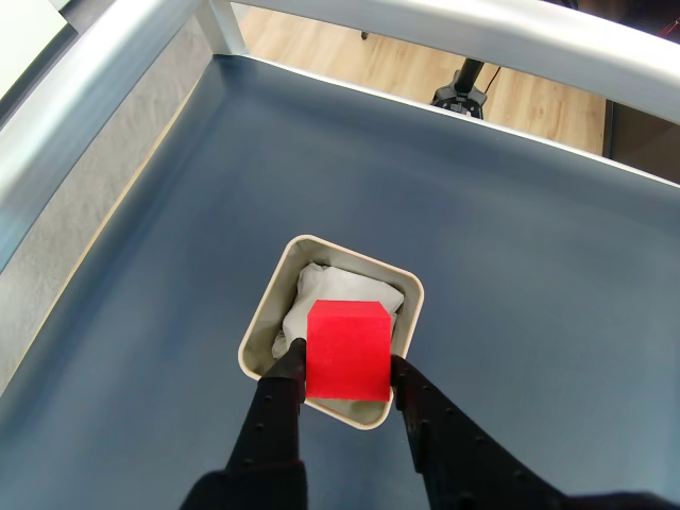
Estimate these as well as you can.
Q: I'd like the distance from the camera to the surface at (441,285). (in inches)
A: 9.5in
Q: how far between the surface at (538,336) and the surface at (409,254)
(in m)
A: 0.130m
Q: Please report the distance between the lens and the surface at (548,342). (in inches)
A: 8.9in
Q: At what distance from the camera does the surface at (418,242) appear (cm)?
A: 25.2cm
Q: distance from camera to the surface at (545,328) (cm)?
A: 23.0cm
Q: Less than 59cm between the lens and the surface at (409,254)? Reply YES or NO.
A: YES
